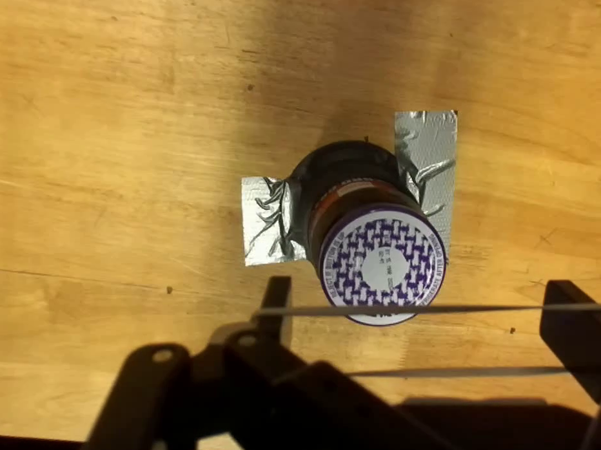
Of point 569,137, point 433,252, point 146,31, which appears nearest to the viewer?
point 433,252

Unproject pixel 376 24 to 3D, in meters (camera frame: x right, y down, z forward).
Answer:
(0.053, -0.141, 0.331)

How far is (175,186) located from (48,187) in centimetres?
8.9

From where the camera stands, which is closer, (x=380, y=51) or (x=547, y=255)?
(x=380, y=51)

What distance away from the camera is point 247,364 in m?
0.106

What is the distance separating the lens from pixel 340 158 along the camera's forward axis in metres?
0.340

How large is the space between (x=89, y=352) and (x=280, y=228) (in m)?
0.181

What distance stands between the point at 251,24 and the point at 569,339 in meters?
0.281

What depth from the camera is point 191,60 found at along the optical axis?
0.333 m

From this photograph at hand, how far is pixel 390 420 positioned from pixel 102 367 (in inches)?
14.26

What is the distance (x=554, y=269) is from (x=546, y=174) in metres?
0.081

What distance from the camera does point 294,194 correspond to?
357 mm

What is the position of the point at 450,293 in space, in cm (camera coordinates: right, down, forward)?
(12.4, 5.7, 38.5)

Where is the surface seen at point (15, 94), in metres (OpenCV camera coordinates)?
(-0.193, -0.089, 0.336)

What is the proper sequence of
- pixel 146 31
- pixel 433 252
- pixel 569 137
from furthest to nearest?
pixel 569 137 → pixel 146 31 → pixel 433 252

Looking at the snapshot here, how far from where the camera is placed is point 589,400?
41.4 centimetres

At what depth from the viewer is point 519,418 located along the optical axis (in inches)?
3.50

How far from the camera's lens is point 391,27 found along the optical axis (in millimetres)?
332

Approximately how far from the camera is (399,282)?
23.6cm

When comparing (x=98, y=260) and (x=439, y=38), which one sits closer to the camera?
(x=439, y=38)

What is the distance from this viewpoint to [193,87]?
338 mm

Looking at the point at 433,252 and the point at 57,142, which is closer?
the point at 433,252

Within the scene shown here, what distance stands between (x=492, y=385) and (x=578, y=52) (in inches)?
11.08
